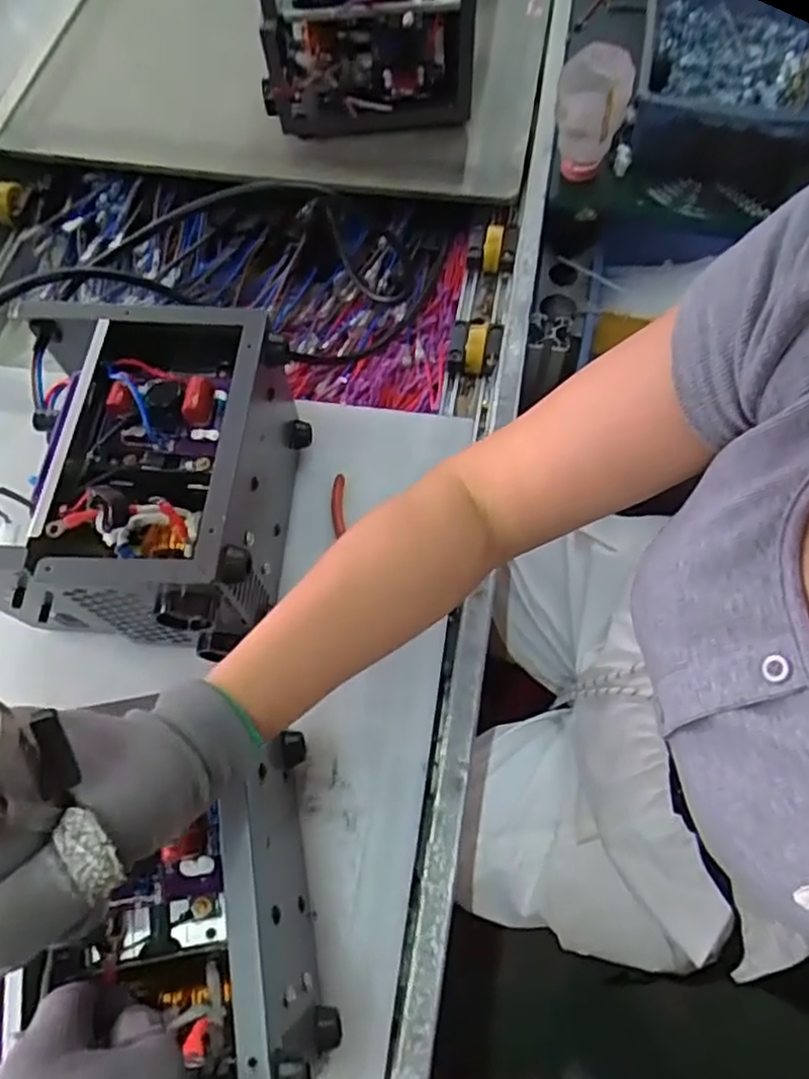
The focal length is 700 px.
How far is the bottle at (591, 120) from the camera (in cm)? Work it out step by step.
Edges: (602, 42), (579, 182)
Physical size ≈ 13.8 cm
Size in the image = √((602 − 579)² + (182 − 42)²) = 142 px
Distance from the camera = focal length × physical size ÷ size in the image = 700 × 13.8 ÷ 142 = 68.0 cm
